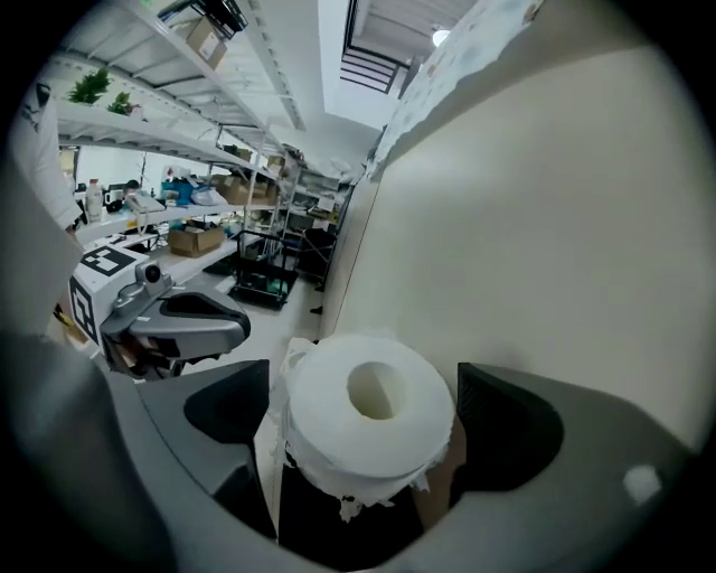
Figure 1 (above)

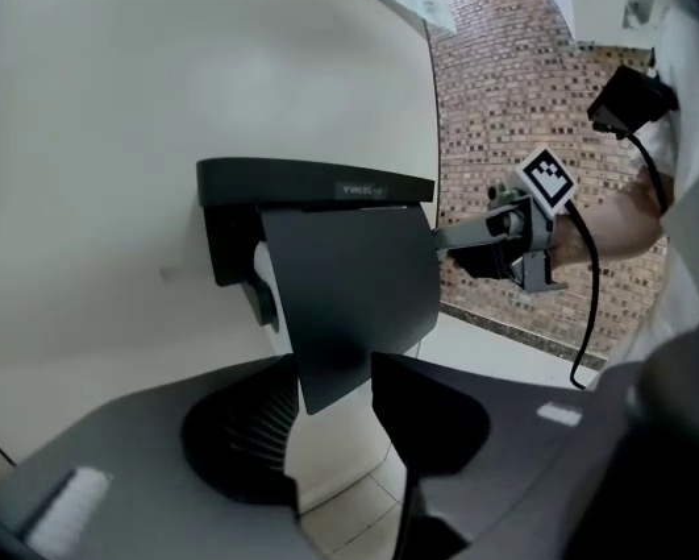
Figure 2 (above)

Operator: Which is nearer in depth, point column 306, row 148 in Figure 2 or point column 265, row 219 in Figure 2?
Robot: Point column 265, row 219 in Figure 2.
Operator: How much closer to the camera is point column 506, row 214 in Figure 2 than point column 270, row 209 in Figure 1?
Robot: 210.4 centimetres.
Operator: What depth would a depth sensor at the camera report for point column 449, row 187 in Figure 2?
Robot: 162.0 centimetres.
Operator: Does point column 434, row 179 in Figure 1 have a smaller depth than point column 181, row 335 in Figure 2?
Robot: No.
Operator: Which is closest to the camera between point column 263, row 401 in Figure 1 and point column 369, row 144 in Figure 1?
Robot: Point column 263, row 401 in Figure 1.
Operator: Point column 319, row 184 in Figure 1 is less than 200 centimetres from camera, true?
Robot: No.
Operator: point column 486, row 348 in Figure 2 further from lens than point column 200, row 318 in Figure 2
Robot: Yes.
